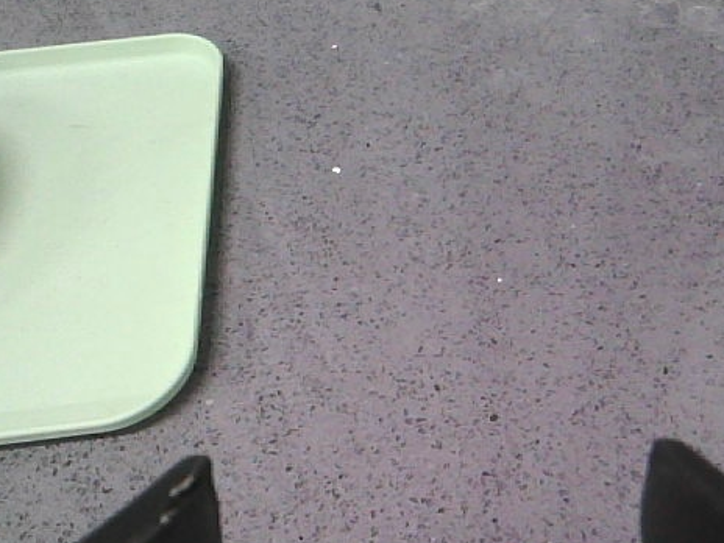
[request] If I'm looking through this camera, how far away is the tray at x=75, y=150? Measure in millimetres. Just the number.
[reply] 422
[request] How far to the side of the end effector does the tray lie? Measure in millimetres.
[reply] left by 196
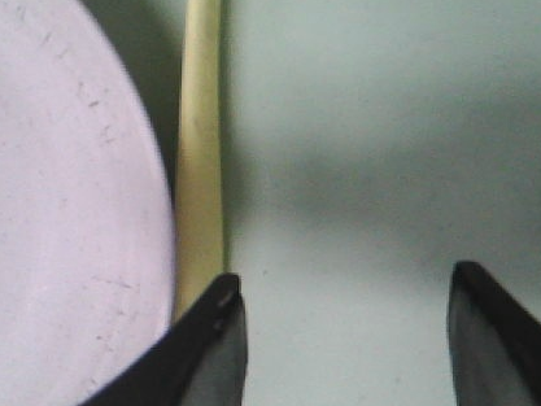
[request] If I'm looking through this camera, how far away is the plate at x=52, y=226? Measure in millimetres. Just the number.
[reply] 178
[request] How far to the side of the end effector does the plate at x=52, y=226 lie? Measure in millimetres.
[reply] left by 84
